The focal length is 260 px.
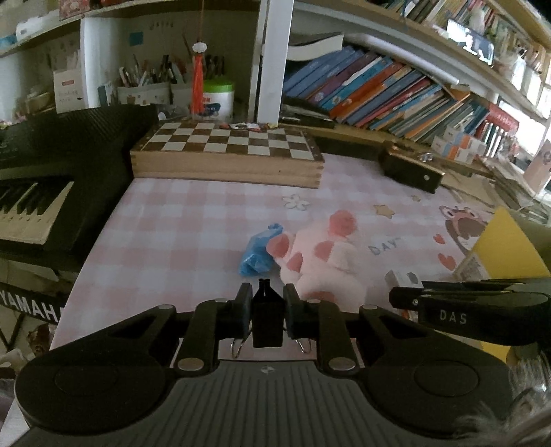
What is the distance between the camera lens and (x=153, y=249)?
257mm

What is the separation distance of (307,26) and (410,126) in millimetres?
371

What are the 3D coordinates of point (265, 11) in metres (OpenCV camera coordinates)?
(-0.001, -0.395, 0.343)

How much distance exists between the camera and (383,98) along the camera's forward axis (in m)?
0.498

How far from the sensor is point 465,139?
0.504 metres

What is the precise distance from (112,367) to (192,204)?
0.928 ft

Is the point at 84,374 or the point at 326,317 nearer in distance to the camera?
the point at 84,374

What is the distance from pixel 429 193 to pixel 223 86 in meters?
0.473

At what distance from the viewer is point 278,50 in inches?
14.23

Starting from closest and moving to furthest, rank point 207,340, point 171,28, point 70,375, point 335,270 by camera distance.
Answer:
point 70,375 → point 207,340 → point 335,270 → point 171,28

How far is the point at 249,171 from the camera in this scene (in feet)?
1.170

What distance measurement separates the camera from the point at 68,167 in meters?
0.305

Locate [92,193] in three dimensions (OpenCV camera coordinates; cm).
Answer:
(-22.4, -4.6, 27.5)

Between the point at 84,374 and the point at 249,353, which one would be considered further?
the point at 249,353

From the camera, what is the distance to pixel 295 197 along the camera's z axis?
0.360 m

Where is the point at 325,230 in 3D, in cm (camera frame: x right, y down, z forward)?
(4.7, 0.1, 20.1)

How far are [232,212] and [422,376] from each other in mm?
288

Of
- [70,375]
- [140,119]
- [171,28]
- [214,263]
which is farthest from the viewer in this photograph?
[171,28]

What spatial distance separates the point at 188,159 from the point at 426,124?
0.582 m

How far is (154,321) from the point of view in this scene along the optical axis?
0.079 metres

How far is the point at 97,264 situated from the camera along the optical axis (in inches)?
9.01

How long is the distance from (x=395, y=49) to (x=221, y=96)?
388 mm

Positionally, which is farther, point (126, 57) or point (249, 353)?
point (126, 57)
